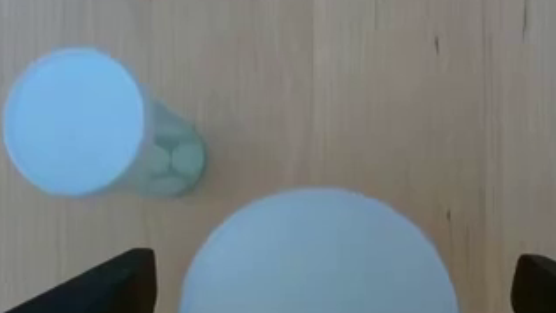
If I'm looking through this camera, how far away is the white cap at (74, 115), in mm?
~101mm
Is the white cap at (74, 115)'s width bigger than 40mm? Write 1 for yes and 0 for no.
0
